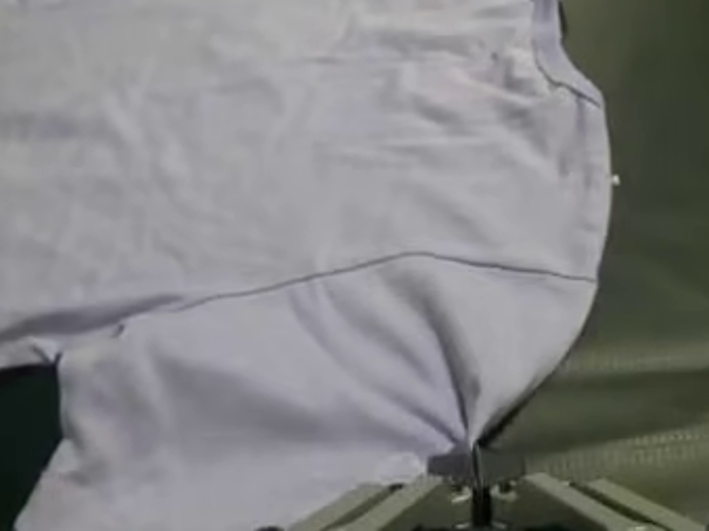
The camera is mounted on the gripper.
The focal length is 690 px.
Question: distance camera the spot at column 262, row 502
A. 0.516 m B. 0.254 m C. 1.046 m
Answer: B

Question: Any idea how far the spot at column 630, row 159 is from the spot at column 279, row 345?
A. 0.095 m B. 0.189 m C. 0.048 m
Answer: B

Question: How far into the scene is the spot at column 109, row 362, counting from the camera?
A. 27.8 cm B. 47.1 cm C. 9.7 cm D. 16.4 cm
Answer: A

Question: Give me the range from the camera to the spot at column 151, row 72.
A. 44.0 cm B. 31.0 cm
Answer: A

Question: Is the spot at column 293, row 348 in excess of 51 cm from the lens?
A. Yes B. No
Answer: B

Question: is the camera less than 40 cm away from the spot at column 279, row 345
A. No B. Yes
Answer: B

